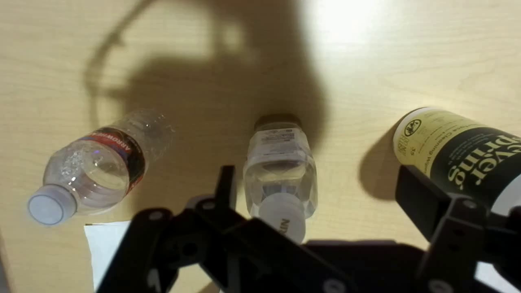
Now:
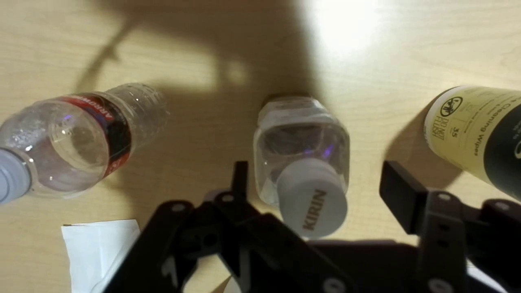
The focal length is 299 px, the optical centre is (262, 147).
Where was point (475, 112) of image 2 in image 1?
[427, 136]
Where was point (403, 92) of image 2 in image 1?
[374, 112]
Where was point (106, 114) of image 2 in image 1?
[126, 148]
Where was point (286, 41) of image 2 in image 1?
[273, 70]
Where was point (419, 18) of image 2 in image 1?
[387, 50]
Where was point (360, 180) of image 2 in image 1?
[339, 186]
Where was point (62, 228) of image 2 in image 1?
[85, 227]
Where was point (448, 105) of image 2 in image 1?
[410, 126]
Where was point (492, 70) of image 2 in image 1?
[452, 94]
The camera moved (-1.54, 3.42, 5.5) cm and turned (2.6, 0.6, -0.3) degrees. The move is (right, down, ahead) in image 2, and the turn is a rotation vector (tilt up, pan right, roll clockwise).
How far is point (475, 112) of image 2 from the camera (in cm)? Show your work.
In image 1: (427, 136)
Lens distortion: small
Without the rotation = (427, 136) rotated by (-2.6, -0.6, 0.3) degrees = (423, 150)
Shift in x = 423 − 475 = -52 px
Pixels from centre = 423 − 262 = 161 px
Depth = (focal length × move right − pixels from centre × move ahead) ÷ shift = (299 × (-1.54) − 161 × 5.5) ÷ (-52) = (-460.46 − 885.5) ÷ (-52) = -1345.96 ÷ (-52) = 25.9 cm
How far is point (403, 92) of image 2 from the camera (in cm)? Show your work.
In image 1: (374, 112)
Lens distortion: small
Without the rotation = (374, 112) rotated by (-2.6, -0.6, 0.3) degrees = (370, 126)
Shift in y = 126 − 92 = 34 px
Pixels from centre = 126 − 147 = -21 px
Depth = (focal length × move down − pixels from centre × move ahead) ÷ shift = (299 × 3.42 − (-21) × 5.5) ÷ 34 = (1022.58 − (-115.5)) ÷ 34 = 1138.08 ÷ 34 = 33.5 cm
